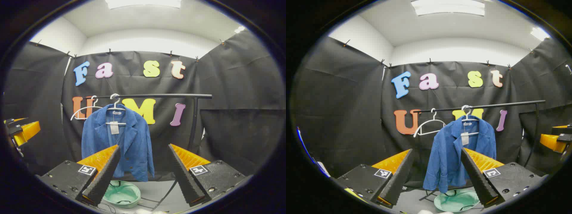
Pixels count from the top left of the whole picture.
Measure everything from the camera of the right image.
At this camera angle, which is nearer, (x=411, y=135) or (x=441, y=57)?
(x=411, y=135)

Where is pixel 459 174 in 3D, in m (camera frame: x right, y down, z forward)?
(0.171, 0.472, 0.420)

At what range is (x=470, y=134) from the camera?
45.7 cm

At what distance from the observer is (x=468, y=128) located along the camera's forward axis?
1.560ft

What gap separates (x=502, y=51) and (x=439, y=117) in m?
1.83

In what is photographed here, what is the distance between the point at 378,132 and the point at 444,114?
2.304ft

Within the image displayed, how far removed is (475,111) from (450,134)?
0.51m

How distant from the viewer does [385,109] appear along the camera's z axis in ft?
3.08

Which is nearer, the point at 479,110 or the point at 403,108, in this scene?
the point at 479,110

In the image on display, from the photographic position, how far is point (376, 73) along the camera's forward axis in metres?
0.88

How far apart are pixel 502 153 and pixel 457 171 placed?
0.78m

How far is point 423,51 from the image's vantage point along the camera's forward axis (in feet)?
4.53

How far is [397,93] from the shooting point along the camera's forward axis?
965 millimetres

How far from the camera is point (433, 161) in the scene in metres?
0.43

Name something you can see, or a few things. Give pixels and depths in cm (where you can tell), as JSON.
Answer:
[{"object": "pale green laundry hamper", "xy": [457, 200]}, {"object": "black rail", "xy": [486, 106], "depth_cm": 41.4}, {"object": "blue jacket", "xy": [451, 151], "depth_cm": 43.5}, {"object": "empty white hanger", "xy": [429, 126]}]

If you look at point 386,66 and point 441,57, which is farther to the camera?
point 441,57

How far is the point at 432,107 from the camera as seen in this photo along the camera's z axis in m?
0.93

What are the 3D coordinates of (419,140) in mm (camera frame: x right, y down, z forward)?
(-101, 375, 880)
